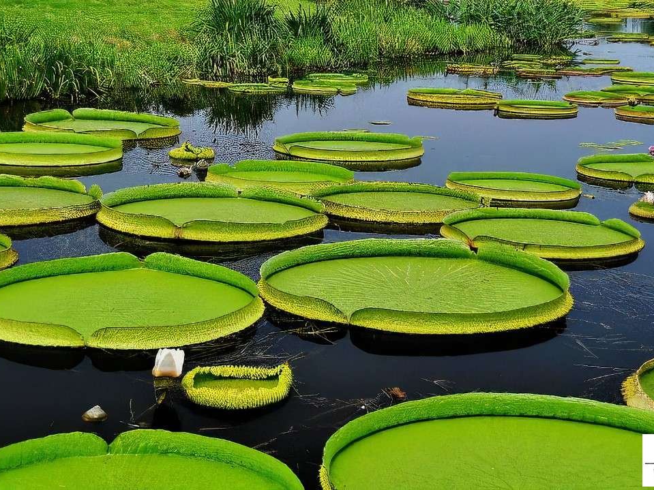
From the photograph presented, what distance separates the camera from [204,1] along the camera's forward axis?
20.0m

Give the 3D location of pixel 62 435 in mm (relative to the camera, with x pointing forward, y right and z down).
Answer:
(2924, -927, 667)

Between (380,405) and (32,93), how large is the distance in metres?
8.97

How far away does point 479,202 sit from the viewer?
6398mm

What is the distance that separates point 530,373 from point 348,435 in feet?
4.10

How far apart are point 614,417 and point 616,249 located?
95.7 inches

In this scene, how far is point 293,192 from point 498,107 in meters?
5.90

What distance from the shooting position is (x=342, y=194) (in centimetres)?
660

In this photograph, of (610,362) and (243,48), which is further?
(243,48)

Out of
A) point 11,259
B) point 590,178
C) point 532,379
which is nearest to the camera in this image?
point 532,379

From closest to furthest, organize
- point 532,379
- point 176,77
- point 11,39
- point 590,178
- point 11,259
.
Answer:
point 532,379, point 11,259, point 590,178, point 11,39, point 176,77

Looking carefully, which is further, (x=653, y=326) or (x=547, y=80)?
(x=547, y=80)

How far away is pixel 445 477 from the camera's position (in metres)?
2.87

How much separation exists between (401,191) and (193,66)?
7809 mm

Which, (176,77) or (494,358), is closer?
(494,358)

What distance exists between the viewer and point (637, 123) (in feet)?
36.1

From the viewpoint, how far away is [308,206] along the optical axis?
6.11 meters

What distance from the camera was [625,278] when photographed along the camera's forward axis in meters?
5.18

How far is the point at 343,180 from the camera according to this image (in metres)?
7.05

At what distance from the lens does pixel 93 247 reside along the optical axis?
5464mm

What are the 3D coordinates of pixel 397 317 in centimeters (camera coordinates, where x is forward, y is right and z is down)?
(415, 36, 36)

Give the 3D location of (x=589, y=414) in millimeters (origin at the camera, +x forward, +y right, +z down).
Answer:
(3259, 1035, 667)

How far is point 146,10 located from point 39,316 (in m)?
15.2
